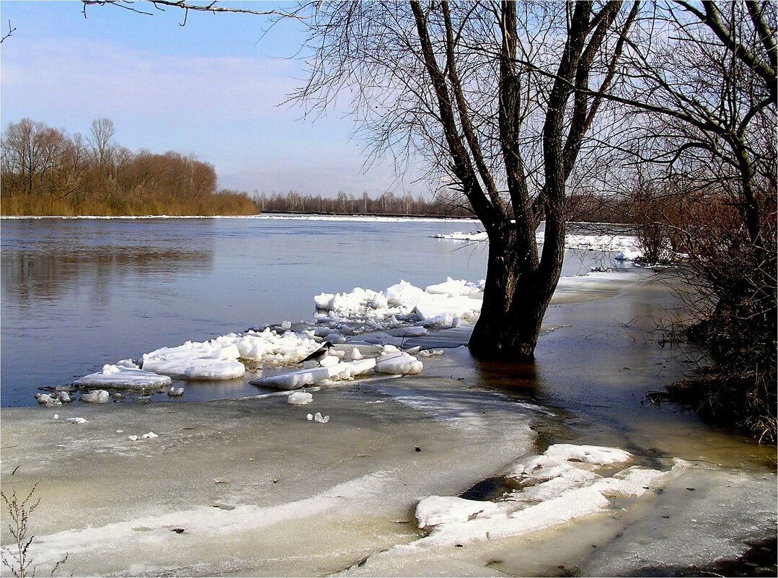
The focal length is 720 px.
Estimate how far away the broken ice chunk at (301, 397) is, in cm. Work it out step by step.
Opposite edges: (287, 398), (312, 398)
Actual size ≈ 27.6 cm
Size in the image = 312 − 287 = 25 px
Distance = focal length × actual size / size in the image = 720 × 27.6 / 25 = 794.9 cm
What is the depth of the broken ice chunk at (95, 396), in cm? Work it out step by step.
Opposite edges: (80, 396), (109, 396)
Actual size ≈ 32.3 cm
Size in the image = 109 − 80 = 29 px
Distance = focal length × actual size / size in the image = 720 × 32.3 / 29 = 801.9 cm
